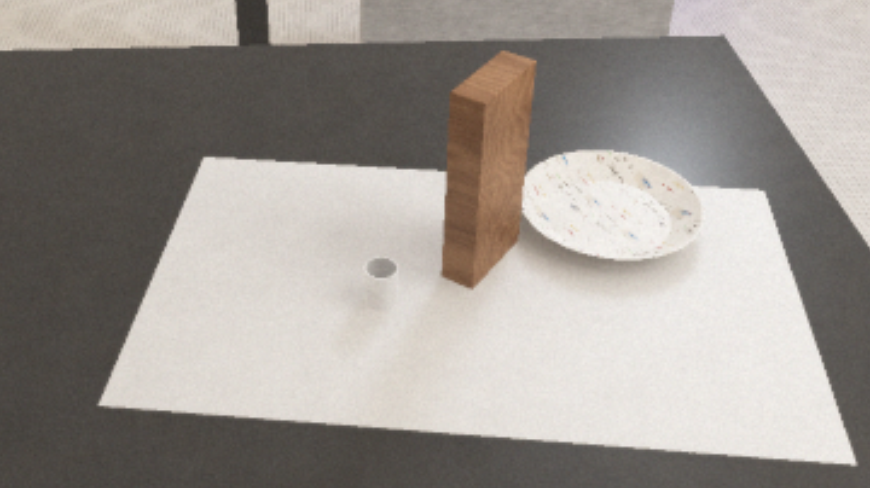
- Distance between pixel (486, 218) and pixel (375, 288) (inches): 5
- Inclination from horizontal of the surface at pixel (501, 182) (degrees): 90
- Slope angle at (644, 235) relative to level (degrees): 1
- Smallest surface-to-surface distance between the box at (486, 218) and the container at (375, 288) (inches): 2
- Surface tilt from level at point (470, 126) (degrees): 89
